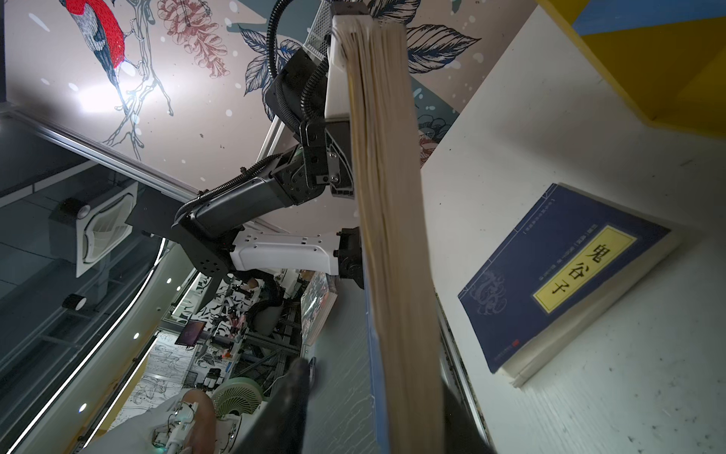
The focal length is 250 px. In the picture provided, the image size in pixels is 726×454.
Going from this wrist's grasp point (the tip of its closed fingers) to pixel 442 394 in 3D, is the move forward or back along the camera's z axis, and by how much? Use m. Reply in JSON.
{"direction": "back", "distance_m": 0.025}

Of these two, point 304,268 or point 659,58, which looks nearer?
point 659,58

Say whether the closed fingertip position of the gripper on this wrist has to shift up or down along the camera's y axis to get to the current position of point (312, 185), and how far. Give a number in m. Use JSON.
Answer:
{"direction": "up", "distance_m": 0.089}

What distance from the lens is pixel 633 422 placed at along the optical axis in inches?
7.29

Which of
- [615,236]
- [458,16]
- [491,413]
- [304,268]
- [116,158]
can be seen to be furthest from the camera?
[116,158]

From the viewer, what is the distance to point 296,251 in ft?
1.478

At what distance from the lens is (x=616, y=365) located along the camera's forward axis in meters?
0.205

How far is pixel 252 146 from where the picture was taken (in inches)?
27.54

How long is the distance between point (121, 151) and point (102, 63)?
19.6 cm

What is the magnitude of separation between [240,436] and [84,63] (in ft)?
3.459

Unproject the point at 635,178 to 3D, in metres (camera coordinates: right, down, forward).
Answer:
(0.268, -0.041, 0.249)

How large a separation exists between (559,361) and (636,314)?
0.238 ft

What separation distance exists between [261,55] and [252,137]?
0.187m

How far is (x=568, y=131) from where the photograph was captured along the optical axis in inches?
13.16

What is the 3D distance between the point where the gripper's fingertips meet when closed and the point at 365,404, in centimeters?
45.0

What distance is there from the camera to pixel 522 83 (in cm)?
45.3

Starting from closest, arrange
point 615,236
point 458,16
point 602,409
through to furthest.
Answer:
point 602,409, point 615,236, point 458,16

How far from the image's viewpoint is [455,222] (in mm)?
458

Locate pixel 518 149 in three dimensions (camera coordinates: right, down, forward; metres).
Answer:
(0.244, -0.107, 0.398)

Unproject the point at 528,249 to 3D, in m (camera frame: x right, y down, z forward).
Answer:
(0.201, 0.030, 0.307)

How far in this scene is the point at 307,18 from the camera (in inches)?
22.26

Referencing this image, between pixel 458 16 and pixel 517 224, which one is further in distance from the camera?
pixel 458 16

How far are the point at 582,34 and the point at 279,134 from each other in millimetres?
603

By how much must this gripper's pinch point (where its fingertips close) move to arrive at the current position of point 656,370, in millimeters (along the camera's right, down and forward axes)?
(216, 50, 91)

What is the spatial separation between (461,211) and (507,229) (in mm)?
105

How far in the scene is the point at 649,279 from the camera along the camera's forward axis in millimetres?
211

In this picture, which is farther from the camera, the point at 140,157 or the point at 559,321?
the point at 140,157
